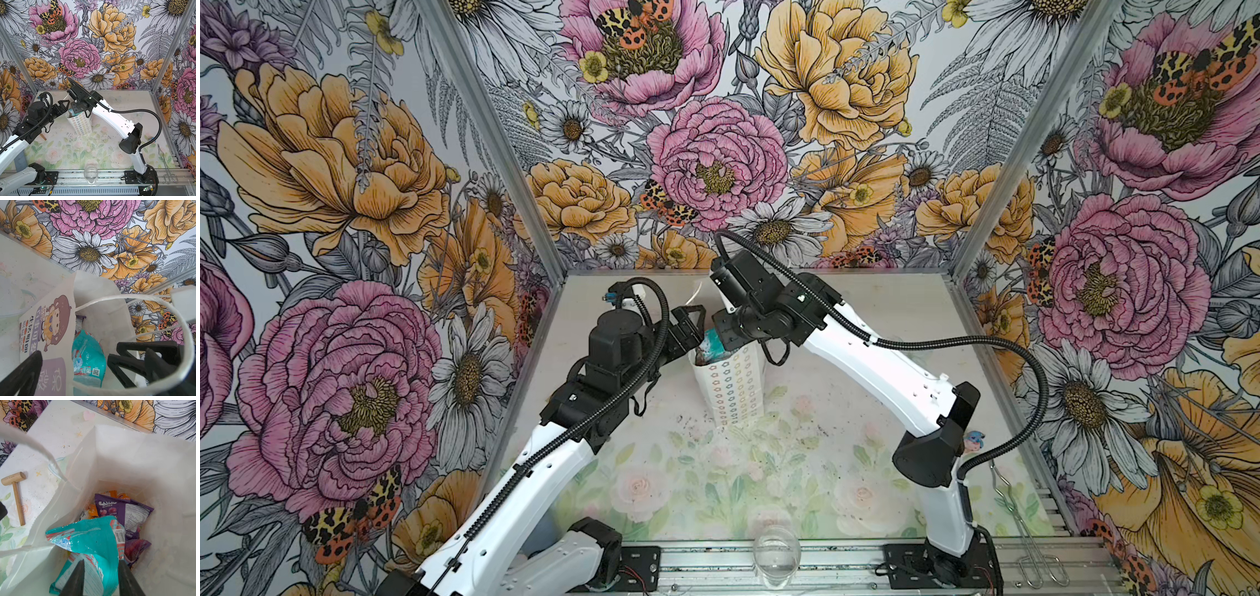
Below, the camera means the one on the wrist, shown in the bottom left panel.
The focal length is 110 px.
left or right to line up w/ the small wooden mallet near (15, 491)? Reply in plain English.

Left for the small wooden mallet near (15, 491).

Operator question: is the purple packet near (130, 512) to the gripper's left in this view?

no

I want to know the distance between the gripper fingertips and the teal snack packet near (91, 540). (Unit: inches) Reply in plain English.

My estimate: 1.3 inches.

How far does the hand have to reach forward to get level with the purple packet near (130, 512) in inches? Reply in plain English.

5.2 inches more.

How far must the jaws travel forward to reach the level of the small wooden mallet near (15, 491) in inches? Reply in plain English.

Close to 12.1 inches.

